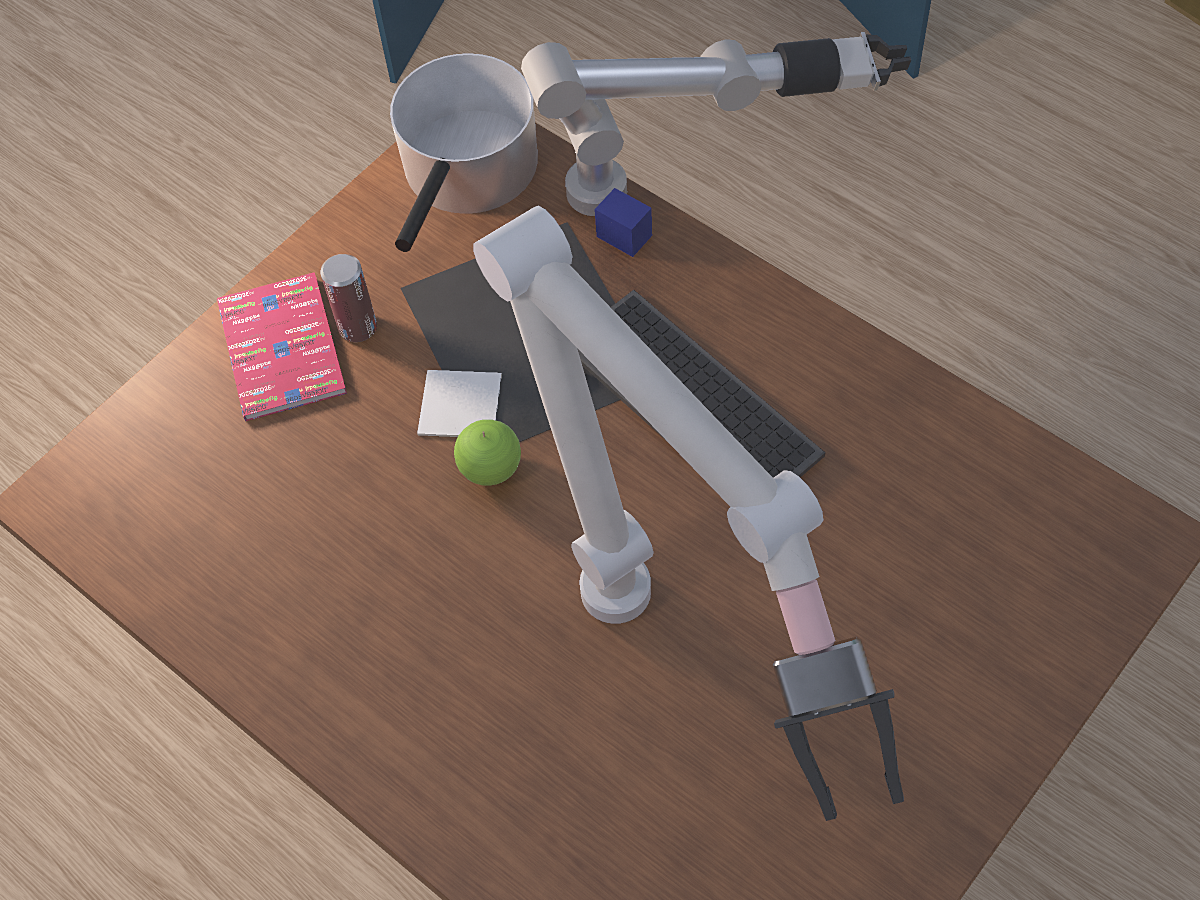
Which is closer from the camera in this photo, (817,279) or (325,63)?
(817,279)

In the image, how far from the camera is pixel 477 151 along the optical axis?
2369 mm

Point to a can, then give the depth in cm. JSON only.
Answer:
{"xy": [349, 297], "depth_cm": 211.9}

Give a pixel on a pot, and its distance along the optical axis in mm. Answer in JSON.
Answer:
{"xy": [463, 126], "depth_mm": 2395}

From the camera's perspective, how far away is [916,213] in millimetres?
3362

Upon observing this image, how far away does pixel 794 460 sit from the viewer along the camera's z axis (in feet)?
6.769

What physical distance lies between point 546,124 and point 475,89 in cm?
117.5

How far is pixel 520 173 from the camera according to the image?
2297 mm

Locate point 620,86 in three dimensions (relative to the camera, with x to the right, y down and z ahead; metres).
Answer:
(0.027, -0.476, 2.134)

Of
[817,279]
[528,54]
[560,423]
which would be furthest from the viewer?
[817,279]

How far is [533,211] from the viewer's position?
1.562m

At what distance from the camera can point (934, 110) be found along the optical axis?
3503 mm

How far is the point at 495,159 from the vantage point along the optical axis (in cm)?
223.2

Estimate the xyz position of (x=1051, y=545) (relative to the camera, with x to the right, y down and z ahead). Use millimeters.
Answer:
(555, 117, 2006)

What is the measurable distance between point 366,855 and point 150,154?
1659 mm

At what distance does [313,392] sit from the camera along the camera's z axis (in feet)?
7.070

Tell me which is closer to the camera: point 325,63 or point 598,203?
point 598,203

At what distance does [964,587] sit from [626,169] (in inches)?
67.13

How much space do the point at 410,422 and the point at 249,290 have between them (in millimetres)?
316
